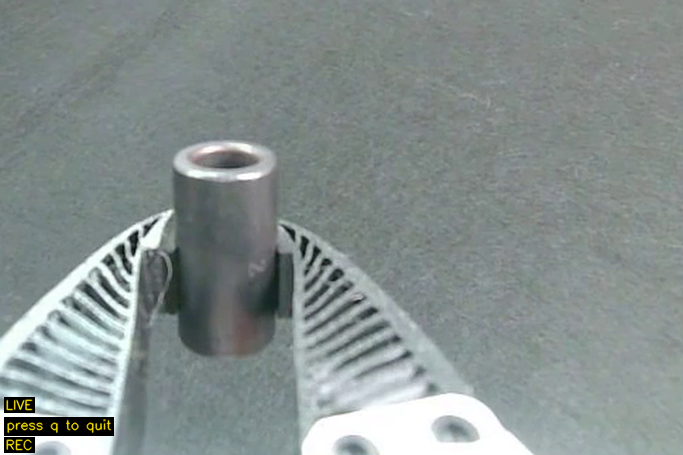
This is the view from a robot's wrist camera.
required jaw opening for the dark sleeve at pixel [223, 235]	0.7 inches
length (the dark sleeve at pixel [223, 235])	1.6 inches
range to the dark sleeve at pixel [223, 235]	4.5 inches
